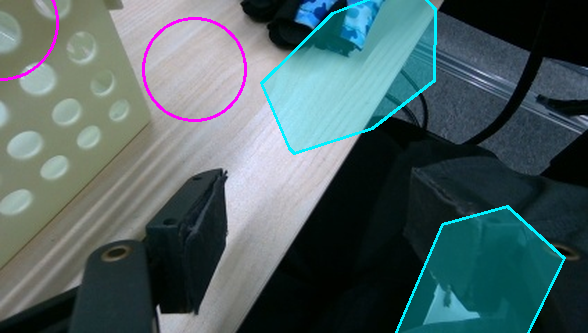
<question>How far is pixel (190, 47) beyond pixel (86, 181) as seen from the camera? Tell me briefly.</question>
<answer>About 4.5 centimetres further away.</answer>
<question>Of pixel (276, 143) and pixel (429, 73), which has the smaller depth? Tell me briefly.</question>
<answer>Pixel (276, 143) is nearer.</answer>
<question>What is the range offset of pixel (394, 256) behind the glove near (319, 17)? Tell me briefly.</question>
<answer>Pixel (394, 256) is farther by 7.1 centimetres.</answer>
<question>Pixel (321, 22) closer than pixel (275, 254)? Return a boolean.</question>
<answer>False</answer>
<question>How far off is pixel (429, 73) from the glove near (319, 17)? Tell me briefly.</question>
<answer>They're about 94.3 centimetres apart.</answer>
